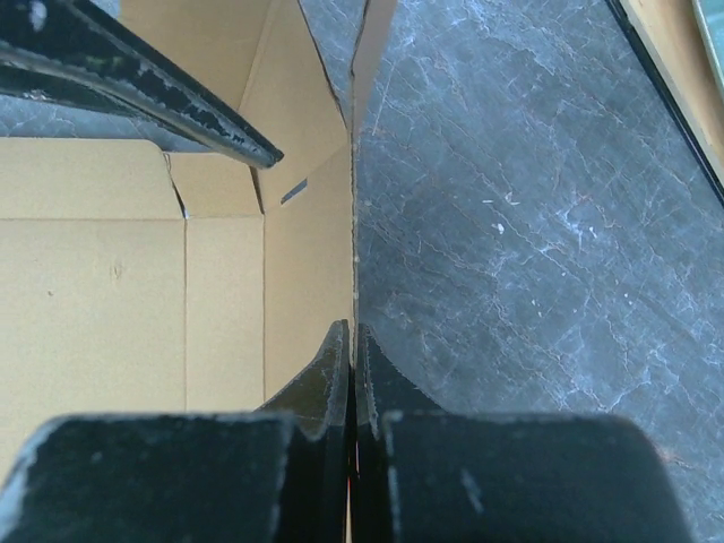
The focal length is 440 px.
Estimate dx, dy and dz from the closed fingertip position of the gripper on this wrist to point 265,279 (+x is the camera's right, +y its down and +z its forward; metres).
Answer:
(-0.069, -0.015, 0.182)

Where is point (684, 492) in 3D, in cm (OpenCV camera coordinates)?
(26.6, 18.0, 35.8)

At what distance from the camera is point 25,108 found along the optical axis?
0.319 m

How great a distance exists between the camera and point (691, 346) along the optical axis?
35.6 cm

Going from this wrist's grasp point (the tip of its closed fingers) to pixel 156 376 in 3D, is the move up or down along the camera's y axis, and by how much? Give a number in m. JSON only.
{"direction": "down", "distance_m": 0.056}

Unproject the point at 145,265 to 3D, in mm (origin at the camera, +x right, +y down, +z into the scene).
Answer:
(-158, -5, 324)

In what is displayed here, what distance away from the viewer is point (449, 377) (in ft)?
1.129

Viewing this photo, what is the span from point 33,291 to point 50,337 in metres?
0.036

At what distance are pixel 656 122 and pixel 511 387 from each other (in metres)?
0.242

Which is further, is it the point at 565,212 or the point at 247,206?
the point at 565,212

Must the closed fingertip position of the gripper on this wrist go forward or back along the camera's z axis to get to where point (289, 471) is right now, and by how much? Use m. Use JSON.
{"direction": "back", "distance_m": 0.112}

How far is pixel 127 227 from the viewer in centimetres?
32.2

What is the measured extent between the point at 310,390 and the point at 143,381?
28.7 cm

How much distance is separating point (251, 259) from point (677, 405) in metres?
0.361

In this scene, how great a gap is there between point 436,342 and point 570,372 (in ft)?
0.368

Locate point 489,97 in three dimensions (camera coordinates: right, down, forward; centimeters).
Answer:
(10.1, -13.6, 34.3)

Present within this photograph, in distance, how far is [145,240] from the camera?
32.3cm

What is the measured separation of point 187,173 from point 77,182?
0.083 metres

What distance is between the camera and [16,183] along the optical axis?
32.0 cm

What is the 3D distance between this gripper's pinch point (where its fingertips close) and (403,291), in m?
0.195

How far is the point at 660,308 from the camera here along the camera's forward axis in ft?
1.162

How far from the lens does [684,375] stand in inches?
14.04

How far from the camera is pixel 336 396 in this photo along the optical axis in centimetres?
8.8

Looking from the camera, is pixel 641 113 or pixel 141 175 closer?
pixel 141 175
